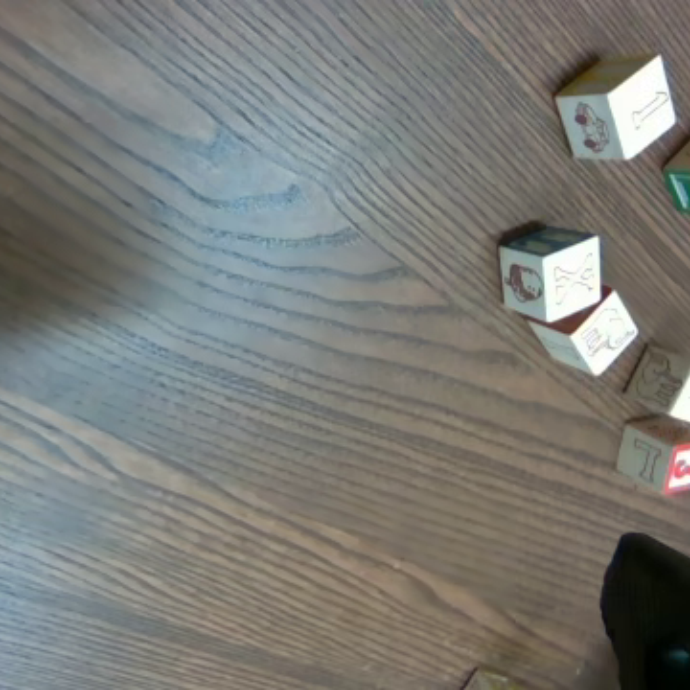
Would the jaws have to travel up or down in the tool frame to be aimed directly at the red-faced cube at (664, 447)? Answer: down
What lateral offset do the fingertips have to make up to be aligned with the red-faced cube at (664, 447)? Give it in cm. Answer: right by 20.9 centimetres
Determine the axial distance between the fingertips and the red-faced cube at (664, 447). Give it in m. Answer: 0.202 metres
